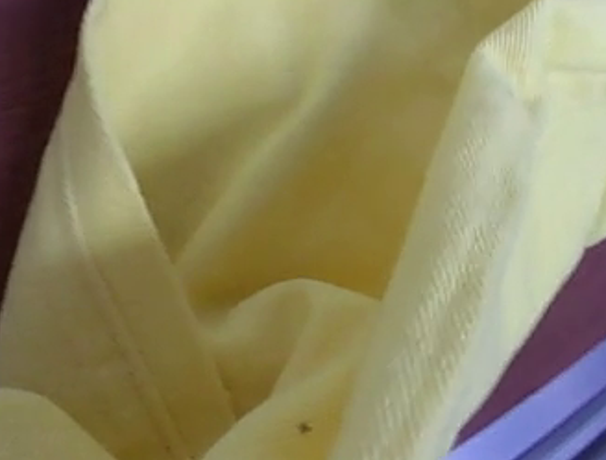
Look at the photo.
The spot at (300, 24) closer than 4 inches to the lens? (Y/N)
N
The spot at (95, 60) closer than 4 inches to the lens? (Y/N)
N
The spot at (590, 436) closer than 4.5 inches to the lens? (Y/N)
N
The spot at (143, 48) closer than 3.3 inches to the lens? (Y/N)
N
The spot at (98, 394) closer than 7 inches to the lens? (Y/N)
Y
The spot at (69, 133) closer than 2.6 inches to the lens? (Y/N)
N
